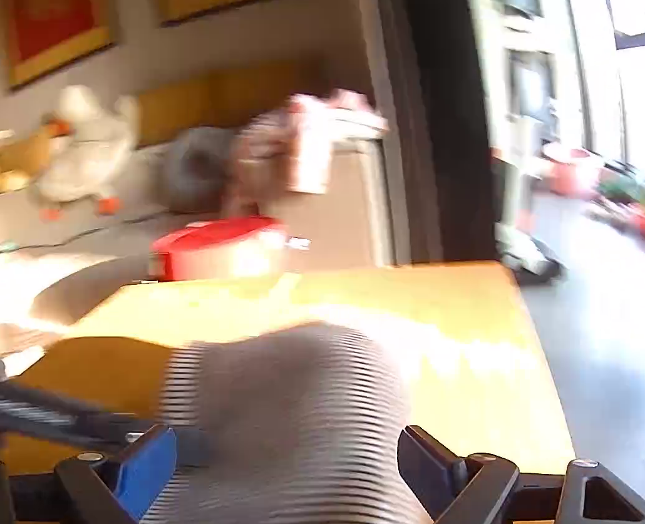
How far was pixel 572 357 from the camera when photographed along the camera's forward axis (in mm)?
1231

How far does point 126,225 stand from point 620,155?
3353mm

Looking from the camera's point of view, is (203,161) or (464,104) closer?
(464,104)

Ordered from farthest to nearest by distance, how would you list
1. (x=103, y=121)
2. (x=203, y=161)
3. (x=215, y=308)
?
(x=103, y=121), (x=203, y=161), (x=215, y=308)

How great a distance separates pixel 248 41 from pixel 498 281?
1.53 meters

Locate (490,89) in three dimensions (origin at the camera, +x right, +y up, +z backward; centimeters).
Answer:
(54.0, 56.3, -137.0)

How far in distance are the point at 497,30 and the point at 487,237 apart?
33.42 inches

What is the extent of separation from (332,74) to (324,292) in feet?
4.38

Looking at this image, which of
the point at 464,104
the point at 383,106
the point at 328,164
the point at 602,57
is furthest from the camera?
the point at 602,57

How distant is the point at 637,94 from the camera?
2516mm

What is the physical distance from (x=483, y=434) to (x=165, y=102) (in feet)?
5.80

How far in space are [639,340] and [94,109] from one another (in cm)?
224.7

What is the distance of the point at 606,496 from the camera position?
0.07 metres

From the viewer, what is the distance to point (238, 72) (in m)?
1.67

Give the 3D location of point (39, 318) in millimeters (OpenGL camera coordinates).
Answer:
(-829, -145, -1187)

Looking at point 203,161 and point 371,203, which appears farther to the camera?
point 203,161

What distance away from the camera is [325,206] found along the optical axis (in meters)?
0.98

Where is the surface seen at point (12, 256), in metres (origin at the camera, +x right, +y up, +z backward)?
(-1.251, 0.061, -1.604)

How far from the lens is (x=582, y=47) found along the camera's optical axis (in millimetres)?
3176

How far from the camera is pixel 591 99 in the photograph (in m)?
3.28

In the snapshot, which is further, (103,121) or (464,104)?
(103,121)

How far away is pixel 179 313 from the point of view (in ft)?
1.76

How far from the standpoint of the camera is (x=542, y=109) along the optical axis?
3.51m
